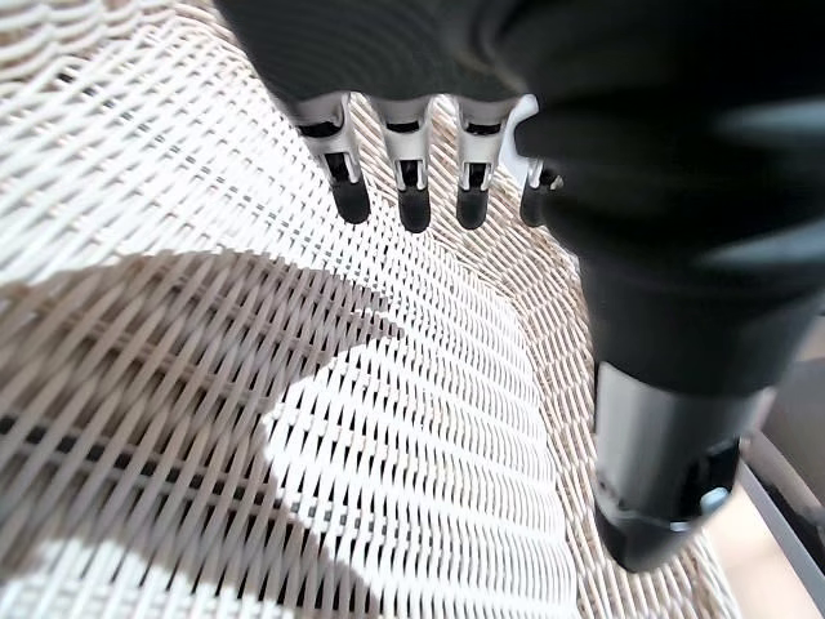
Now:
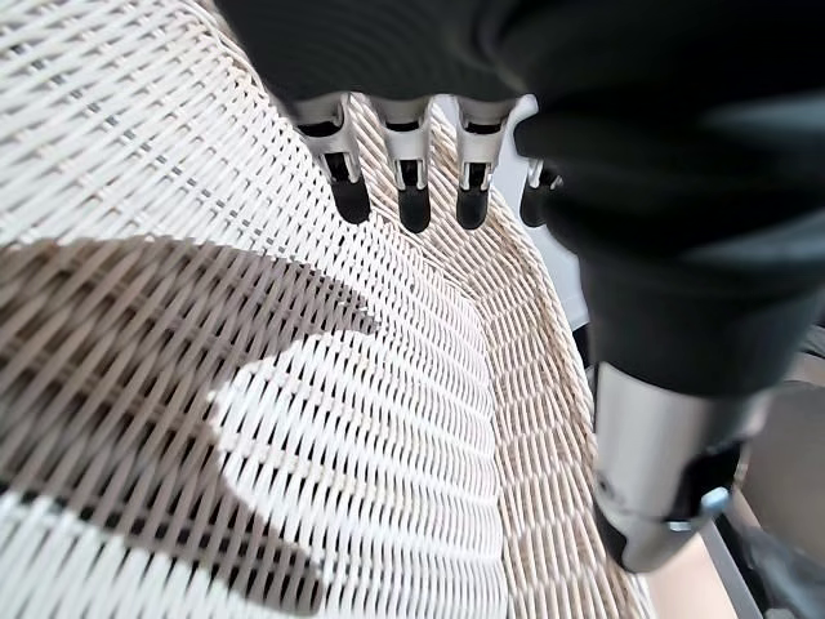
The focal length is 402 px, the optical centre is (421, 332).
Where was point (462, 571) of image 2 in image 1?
[529, 549]
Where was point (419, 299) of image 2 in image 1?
[459, 299]
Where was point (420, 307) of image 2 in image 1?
[461, 306]
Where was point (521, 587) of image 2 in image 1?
[588, 565]
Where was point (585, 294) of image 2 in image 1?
on the gripper
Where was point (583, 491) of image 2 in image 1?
hidden
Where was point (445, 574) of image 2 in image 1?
[517, 552]
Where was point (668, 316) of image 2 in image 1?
on the gripper
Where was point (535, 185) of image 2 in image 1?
on the gripper
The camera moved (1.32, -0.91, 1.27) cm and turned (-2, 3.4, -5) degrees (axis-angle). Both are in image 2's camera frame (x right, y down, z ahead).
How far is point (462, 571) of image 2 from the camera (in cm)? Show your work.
Same point in image 1: (529, 549)
Lens distortion: small
Corrected for the turn = (529, 549) rotated by (2, -3.4, 5) degrees = (484, 536)
Disparity in y = 536 - 571 = -35 px
Pixels from centre = 536 - 332 = 204 px
Depth = (focal length · move down - pixels from centre · move ahead) / disparity = (402 · (-0.91) - 204 · 1.27) / (-35) = (-365.82 - 259.08) / (-35) = -624.9 / (-35) = 17.9 cm
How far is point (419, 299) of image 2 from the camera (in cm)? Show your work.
Same point in image 1: (459, 299)
Lens distortion: small
Corrected for the turn = (459, 299) rotated by (2, -3.4, 5) degrees = (438, 287)
Disparity in x = 438 - 419 = 19 px
Pixels from centre = 438 - 421 = 17 px
Depth = (focal length · move right - pixels from centre · move ahead) / disparity = (402 · 1.32 - 17 · 1.27) / 19 = (530.64 - 21.59) / 19 = 509.05 / 19 = 26.8 cm
